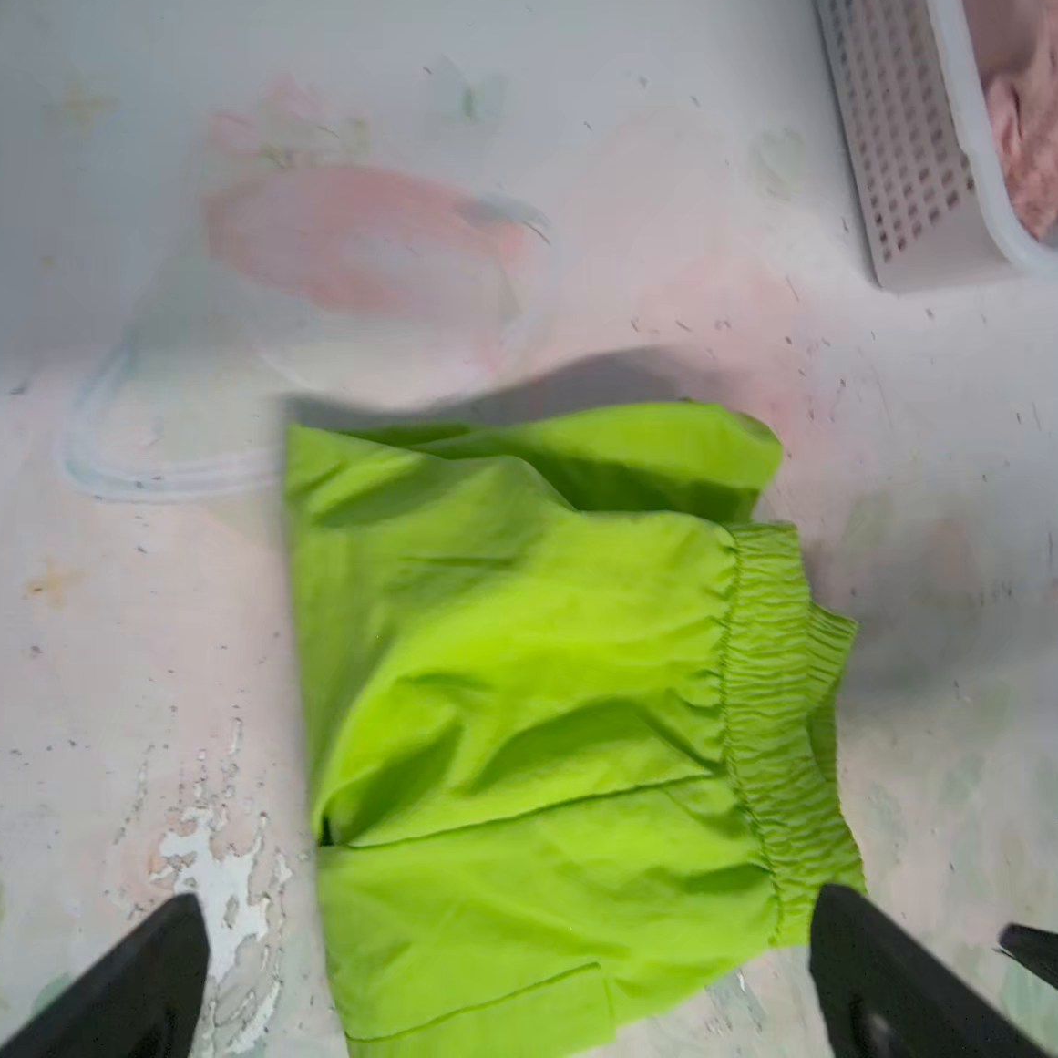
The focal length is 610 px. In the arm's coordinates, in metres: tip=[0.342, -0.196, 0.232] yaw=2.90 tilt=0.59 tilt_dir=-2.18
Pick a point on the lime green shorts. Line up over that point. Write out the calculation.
Lime green shorts: at (573, 653)
Going straight down, the gripper lands at: (404, 721)
Gap right in the picture ~ 0.073 m
Gap up in the picture ~ 0.026 m
Picture right, in the arm's axes = (cos(yaw), sin(yaw)) = (cos(2.90), sin(2.90)) = (-0.971, 0.239)
Picture up, in the arm's axes = (-sin(yaw), cos(yaw)) = (-0.239, -0.971)
Move = gap right * picture right + gap up * picture up = 0.073 * (-0.971, 0.239) + 0.026 * (-0.239, -0.971) = (-0.077, -0.008) m
Goal = tip + move = (0.342, -0.196) + (-0.077, -0.008) = (0.265, -0.204) m
Distance to move = sqrt((-0.077)**2 + (-0.008)**2) = 0.077 m
Lined up to begin with (within 0.02 m)? 0.077 >= 0.02, so no
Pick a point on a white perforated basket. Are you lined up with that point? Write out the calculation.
White perforated basket: at (914, 80)
Going straight down, the gripper lands at: (404, 721)
Gap right in the picture ~ 0.256 m
Gap up in the picture ~ 0.299 m
Picture right, in the arm's axes = (cos(yaw), sin(yaw)) = (cos(2.90), sin(2.90)) = (-0.971, 0.239)
Picture up, in the arm's axes = (-sin(yaw), cos(yaw)) = (-0.239, -0.971)
Move = gap right * picture right + gap up * picture up = 0.256 * (-0.971, 0.239) + 0.299 * (-0.239, -0.971) = (-0.320, -0.229) m
Goal = tip + move = (0.342, -0.196) + (-0.320, -0.229) = (0.022, -0.425) m
Distance to move = sqrt((-0.320)**2 + (-0.229)**2) = 0.393 m
Lined up (within 0.02 m)? 0.393 >= 0.02, so no
